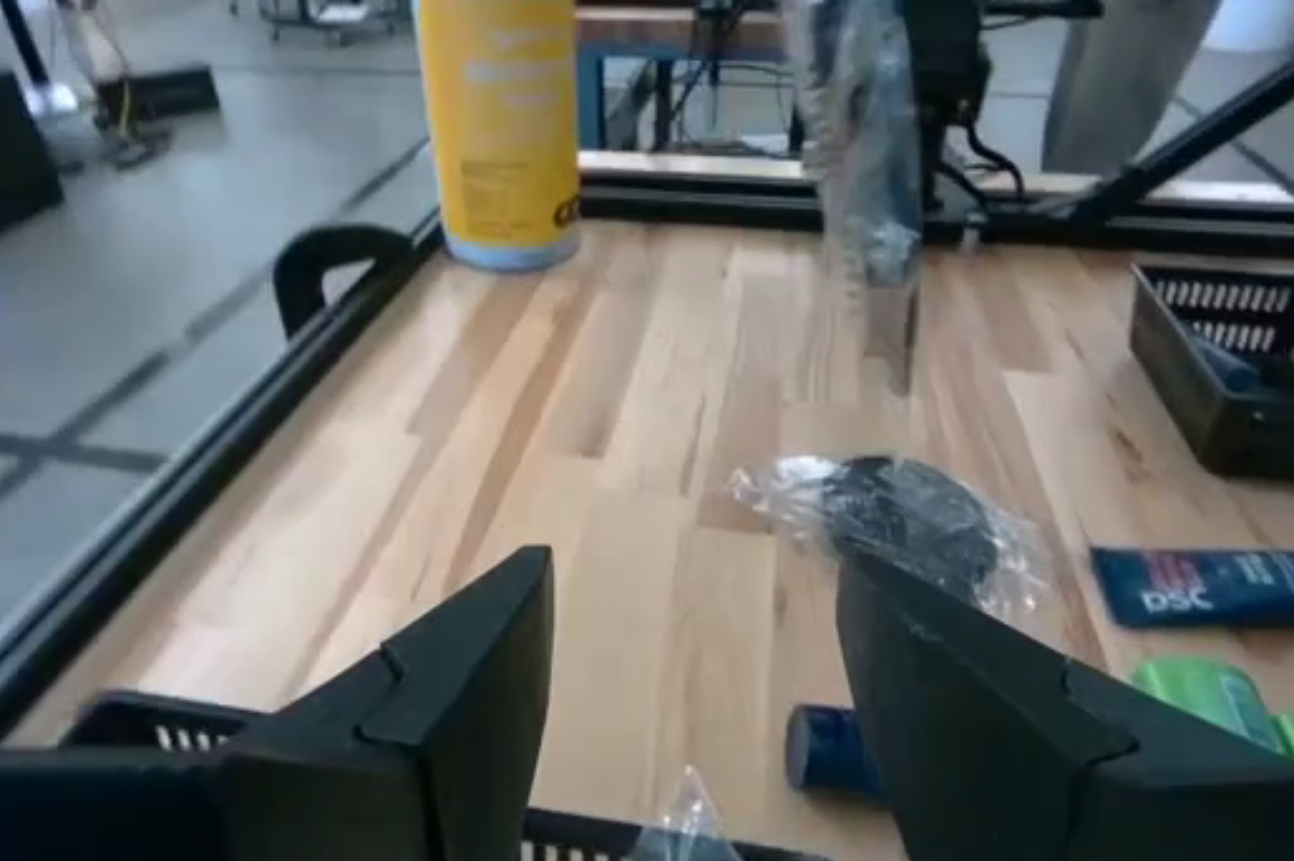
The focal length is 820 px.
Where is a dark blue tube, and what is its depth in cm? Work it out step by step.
Position in the image: (1166, 587)
Edge pixels: (1246, 623), (1248, 552)
Apparent size = √((1248 − 1246)² + (623 − 552)²) = 71 px
Physical size ≈ 3.0 cm
Depth = focal length × physical size / apparent size = 820 × 3.0 / 71 = 34.6 cm
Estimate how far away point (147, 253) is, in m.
2.86
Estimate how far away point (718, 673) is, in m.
0.32
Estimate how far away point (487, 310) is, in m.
0.57
